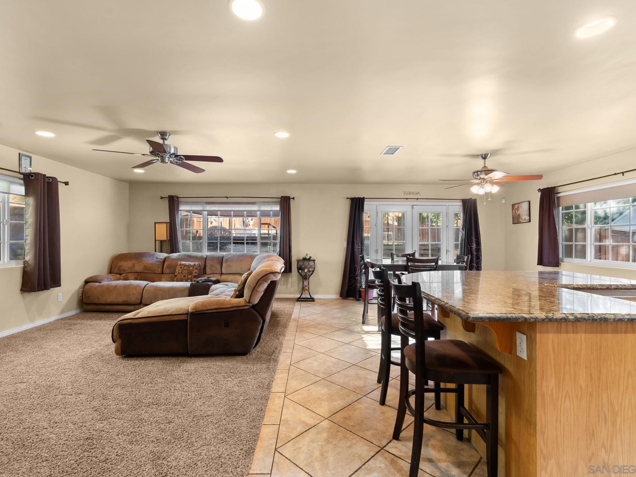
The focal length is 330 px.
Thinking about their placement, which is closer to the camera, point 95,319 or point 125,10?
point 125,10

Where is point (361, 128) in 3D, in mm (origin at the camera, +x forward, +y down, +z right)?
(3442, -1139, 443)

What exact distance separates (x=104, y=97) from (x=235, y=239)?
4.36m

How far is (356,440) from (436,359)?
0.77 metres

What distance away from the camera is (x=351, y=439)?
1989 mm

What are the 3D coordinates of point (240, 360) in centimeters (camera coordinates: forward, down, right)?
(326, 120, -77)

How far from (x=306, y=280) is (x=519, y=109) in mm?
4579

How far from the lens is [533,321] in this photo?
1.39m

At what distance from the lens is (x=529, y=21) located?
179 cm

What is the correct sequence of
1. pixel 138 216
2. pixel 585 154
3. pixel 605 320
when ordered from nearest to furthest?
pixel 605 320, pixel 585 154, pixel 138 216

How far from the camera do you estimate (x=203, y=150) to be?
4315 mm

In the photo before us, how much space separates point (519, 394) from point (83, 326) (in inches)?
200

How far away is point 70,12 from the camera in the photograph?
1708mm

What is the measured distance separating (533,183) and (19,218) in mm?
7893

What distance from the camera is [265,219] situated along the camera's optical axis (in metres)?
6.86

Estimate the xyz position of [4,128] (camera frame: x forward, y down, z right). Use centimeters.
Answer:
(336, -113, -321)

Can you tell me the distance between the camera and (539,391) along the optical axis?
1.41 metres

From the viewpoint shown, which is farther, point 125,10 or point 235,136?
point 235,136

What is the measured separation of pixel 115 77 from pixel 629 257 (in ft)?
19.7

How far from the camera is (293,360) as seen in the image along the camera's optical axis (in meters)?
3.28

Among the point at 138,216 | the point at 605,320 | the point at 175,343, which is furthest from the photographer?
the point at 138,216

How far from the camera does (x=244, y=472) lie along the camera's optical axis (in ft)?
5.60
